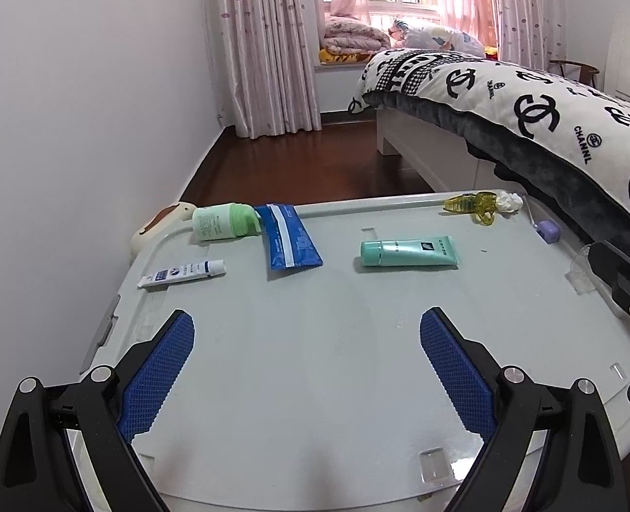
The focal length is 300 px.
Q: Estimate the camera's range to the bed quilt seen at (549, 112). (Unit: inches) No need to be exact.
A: 13
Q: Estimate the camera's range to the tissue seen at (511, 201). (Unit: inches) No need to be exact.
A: 15
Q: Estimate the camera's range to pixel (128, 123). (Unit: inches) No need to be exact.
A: 28
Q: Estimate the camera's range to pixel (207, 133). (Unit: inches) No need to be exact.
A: 60
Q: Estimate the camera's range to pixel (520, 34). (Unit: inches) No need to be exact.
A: 55
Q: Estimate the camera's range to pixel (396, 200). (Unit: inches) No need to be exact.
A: 17
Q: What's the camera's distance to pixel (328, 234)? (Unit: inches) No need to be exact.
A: 16
